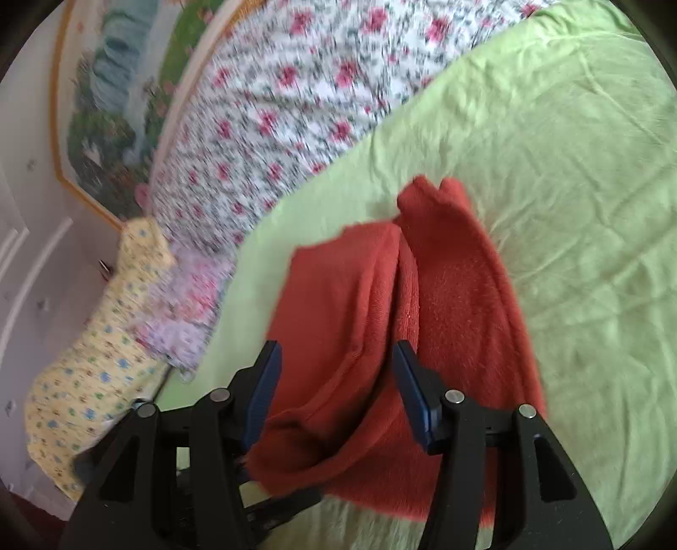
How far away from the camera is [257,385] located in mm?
85

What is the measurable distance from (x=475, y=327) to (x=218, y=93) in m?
0.54

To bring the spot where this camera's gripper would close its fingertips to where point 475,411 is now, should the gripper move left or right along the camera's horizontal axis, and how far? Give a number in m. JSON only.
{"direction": "right", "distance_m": 0.042}

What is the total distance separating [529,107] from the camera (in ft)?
0.56

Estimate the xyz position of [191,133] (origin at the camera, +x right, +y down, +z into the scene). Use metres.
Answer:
(-0.323, -0.331, 0.446)

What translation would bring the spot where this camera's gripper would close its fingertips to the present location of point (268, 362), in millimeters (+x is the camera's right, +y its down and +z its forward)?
(-28, -5, -31)

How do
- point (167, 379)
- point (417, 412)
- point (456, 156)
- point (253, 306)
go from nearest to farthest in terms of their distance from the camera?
1. point (417, 412)
2. point (456, 156)
3. point (253, 306)
4. point (167, 379)

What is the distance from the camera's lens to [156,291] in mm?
678

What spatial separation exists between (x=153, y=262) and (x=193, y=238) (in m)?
0.18

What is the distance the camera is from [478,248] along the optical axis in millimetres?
151

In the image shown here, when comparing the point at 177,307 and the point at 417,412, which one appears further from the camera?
the point at 177,307

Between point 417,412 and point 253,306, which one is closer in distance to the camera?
point 417,412

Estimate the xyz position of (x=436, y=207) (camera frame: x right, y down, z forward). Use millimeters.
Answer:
(83, -62, 202)

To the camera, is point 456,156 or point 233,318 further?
point 233,318

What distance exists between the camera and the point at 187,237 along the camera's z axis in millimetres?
741

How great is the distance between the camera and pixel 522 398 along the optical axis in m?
0.08

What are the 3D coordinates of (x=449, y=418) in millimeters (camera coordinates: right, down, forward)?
(36, 43, 70)

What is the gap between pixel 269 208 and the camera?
600 millimetres

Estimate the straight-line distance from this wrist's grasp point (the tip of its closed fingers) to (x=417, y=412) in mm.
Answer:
59

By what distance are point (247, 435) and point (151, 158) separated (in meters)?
1.12

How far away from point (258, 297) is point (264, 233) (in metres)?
0.17

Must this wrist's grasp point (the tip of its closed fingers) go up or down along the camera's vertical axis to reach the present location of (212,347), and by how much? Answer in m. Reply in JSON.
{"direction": "down", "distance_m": 0.133}

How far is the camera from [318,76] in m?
0.33

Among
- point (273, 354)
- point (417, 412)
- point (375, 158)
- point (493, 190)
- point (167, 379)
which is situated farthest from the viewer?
point (167, 379)

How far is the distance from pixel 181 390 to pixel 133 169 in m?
0.94

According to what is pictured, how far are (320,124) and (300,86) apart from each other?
0.08 metres

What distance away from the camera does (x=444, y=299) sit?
0.513 feet
